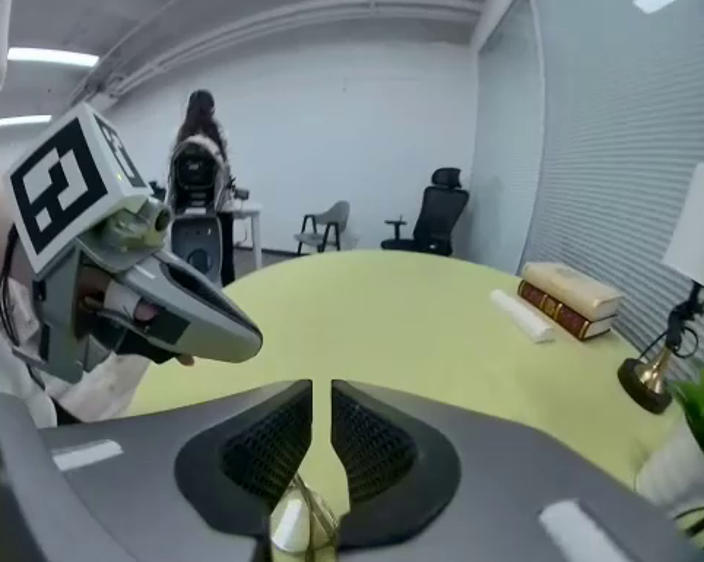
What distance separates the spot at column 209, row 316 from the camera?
11.8 centimetres.

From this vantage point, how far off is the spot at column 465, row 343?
35.0 centimetres.

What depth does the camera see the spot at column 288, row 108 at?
208.5 centimetres.

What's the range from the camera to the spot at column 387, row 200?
234.3 centimetres.

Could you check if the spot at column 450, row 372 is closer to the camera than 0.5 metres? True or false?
True.

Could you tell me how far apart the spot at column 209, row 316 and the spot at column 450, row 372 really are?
30.1 centimetres.

